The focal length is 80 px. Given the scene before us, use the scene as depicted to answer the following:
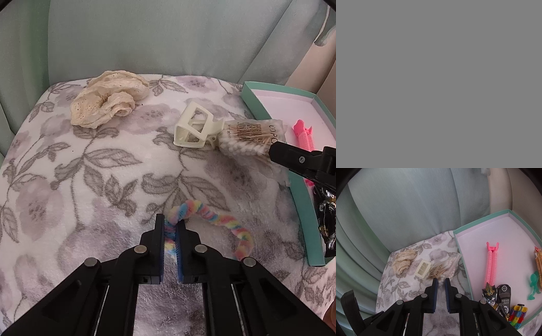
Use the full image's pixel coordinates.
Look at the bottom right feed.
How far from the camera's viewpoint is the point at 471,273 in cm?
16.8

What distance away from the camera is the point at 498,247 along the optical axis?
0.533 feet

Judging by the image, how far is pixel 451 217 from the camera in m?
0.26

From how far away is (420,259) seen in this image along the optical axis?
28.1 cm

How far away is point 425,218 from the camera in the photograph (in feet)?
0.87

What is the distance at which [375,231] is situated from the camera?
27.3 centimetres

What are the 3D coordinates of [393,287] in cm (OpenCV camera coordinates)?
(-17.4, 13.0, 24.5)

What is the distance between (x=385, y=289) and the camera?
0.25 metres

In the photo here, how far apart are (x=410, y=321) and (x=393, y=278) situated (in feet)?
0.96

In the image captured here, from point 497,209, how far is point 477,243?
0.21 m

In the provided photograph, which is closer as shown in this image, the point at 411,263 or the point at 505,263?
the point at 505,263

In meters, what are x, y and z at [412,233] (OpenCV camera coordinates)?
(-0.111, -0.079, 0.317)

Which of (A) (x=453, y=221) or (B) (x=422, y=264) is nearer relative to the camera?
(B) (x=422, y=264)

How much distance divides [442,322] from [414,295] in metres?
0.11

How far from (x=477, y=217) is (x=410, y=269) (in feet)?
1.01

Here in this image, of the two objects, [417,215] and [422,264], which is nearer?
[422,264]

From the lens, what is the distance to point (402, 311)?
0.05 metres
